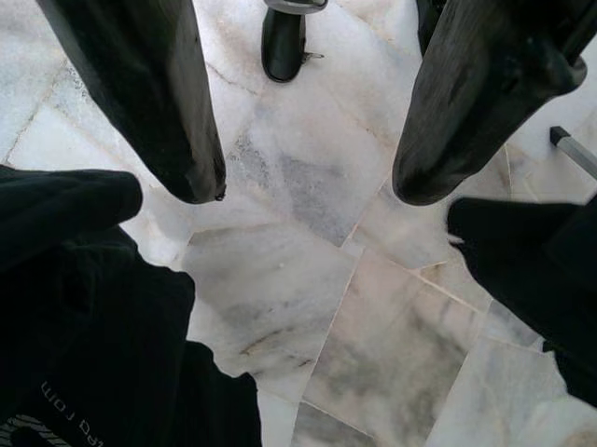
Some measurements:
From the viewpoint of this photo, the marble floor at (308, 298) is seventy centimetres away.
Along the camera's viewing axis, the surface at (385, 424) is seventy-eight centimetres out.
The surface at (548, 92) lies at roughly eight centimetres from the camera.
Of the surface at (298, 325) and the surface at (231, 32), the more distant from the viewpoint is the surface at (298, 325).
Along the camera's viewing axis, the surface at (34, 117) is fifty-eight centimetres out.
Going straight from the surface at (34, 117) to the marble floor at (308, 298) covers fifty-four centimetres.
